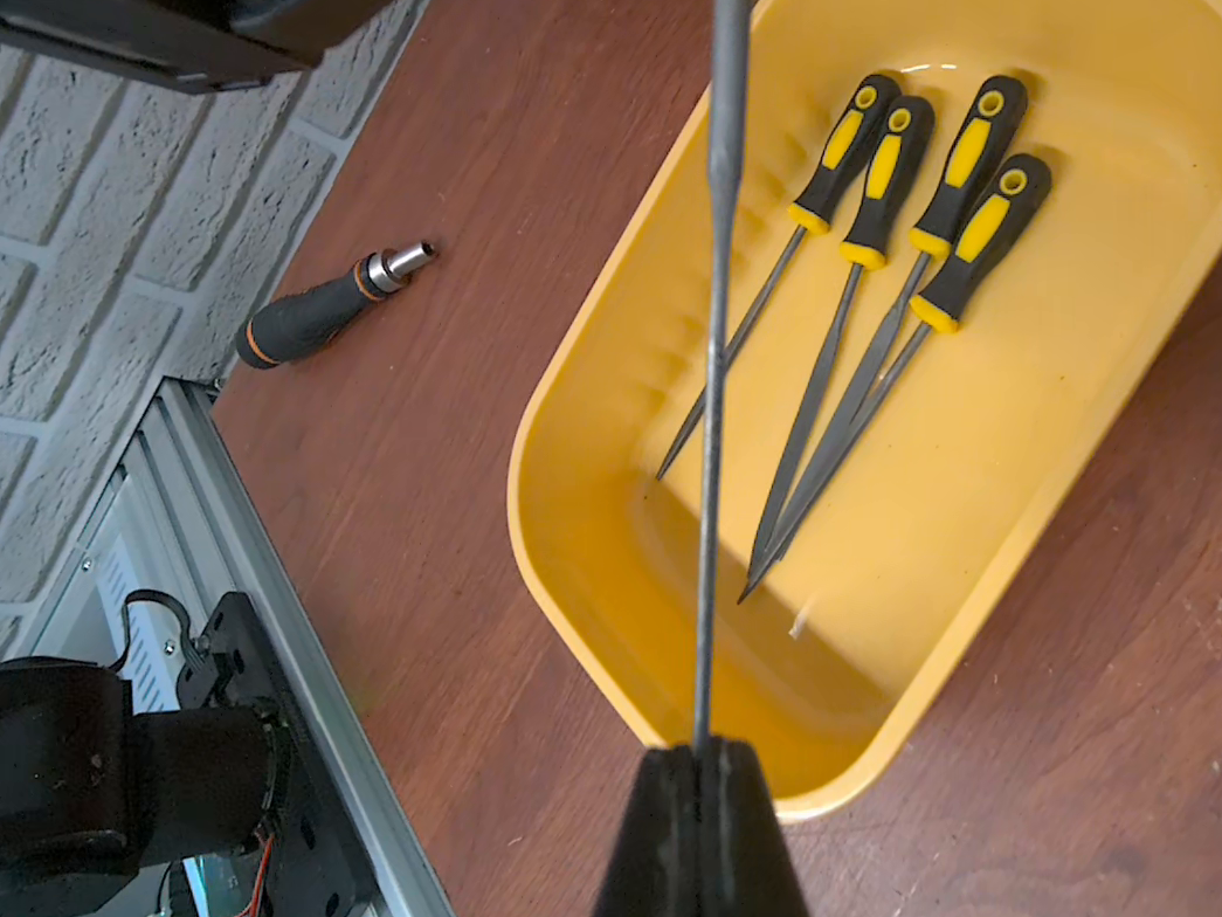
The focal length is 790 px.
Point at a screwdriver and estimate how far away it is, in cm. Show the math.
Position in the image: (1023, 178)
Endpoints: (743, 596), (1039, 159)
Size in pixels = sqrt((1039 - 743)**2 + (596 - 159)**2) = 528 px
Actual size ~ 17.4 cm
Depth = focal length * actual size / size in pixels = 790 * 17.4 / 528 = 26.0 cm
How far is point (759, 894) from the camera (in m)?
0.069
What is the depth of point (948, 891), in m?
0.234
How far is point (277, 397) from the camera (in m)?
0.513
